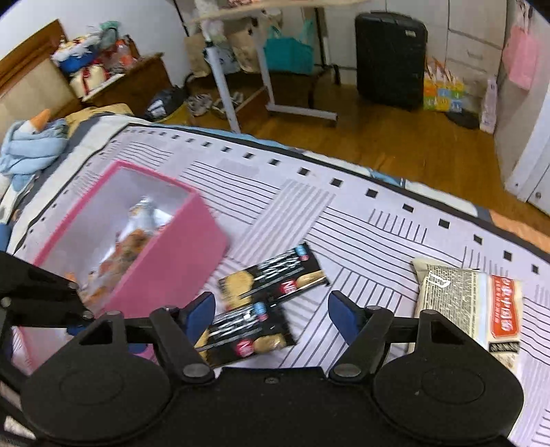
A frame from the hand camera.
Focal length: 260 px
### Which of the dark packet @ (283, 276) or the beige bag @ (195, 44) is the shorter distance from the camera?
The dark packet.

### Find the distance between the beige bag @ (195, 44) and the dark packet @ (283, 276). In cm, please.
174.0 cm.

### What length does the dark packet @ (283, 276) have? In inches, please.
4.5 in.

